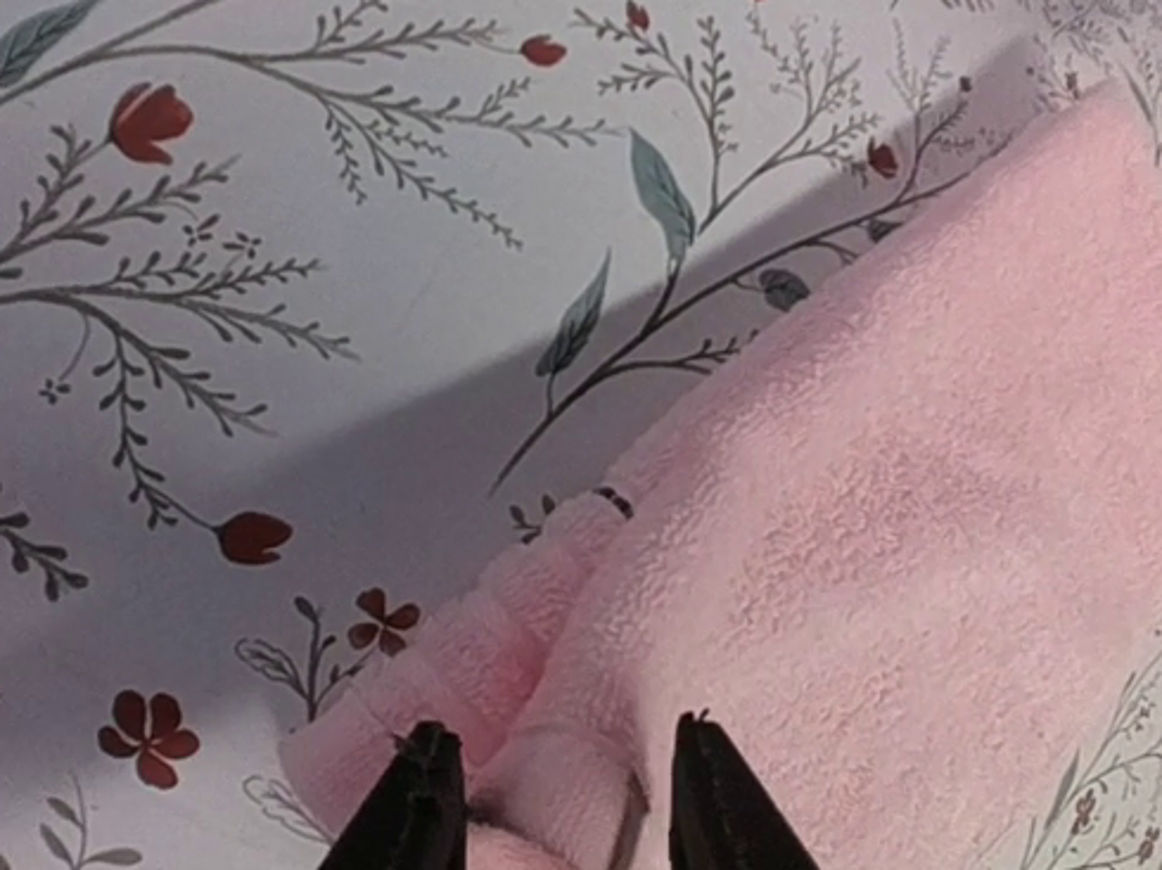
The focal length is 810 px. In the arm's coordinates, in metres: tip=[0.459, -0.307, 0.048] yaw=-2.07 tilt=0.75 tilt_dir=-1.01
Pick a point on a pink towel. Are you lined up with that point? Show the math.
Pink towel: pixel (914, 529)
Going straight down, the gripper lands at: (527, 728)
Offset right in the image ≈ 0.091 m
Offset up in the image ≈ 0.025 m
Image right, in the arm's axes = (cos(yaw), sin(yaw)) = (cos(-2.07), sin(-2.07)) = (-0.479, -0.878)
Image up, in the arm's axes = (-sin(yaw), cos(yaw)) = (0.878, -0.479)
Move = offset right × image right + offset up × image up = 0.091 × (-0.479, -0.878) + 0.025 × (0.878, -0.479) = (-0.022, -0.092) m
New position = tip + move = (0.459, -0.307) + (-0.022, -0.092) = (0.437, -0.399) m
Distance to move = √((-0.022)² + (-0.092)²) = 0.095 m
Lined up (within 0.02 m)? 0.095 ≥ 0.02, so no
